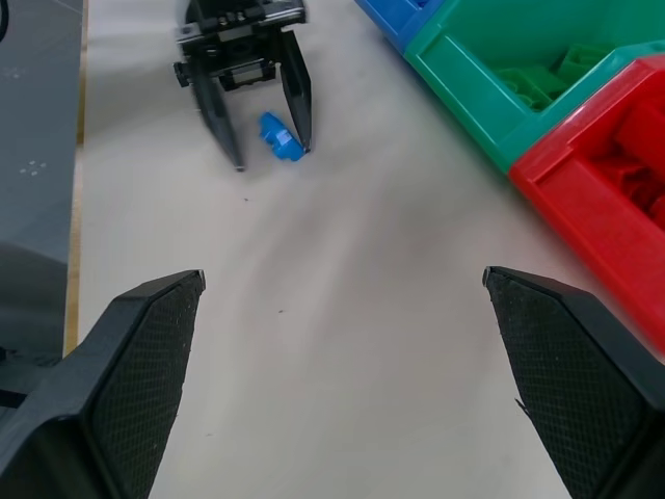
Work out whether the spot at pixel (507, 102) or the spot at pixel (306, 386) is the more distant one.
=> The spot at pixel (507, 102)
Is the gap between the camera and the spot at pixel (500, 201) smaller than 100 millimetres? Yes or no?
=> No
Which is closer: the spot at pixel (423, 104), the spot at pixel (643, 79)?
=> The spot at pixel (643, 79)
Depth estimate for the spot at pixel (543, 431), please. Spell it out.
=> Seventy-eight millimetres
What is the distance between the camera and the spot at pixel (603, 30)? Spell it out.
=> Two hundred eighty-nine millimetres
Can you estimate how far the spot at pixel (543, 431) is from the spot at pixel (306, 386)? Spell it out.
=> One hundred four millimetres
